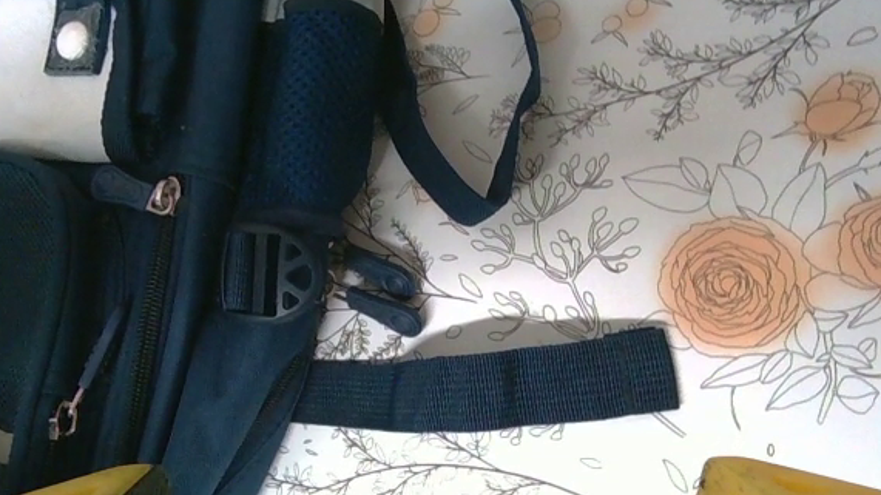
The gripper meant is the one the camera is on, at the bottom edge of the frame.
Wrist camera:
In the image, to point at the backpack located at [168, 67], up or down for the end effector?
Go up.
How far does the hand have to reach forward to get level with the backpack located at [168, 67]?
Close to 15 centimeters.
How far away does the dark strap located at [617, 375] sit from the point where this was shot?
Looks like 18 centimeters.
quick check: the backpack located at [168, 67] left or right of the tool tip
Pretty sure it's left.
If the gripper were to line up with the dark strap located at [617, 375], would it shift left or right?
Looks like right.
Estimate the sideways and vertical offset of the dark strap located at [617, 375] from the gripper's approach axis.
Go 6 centimeters right and 4 centimeters down.
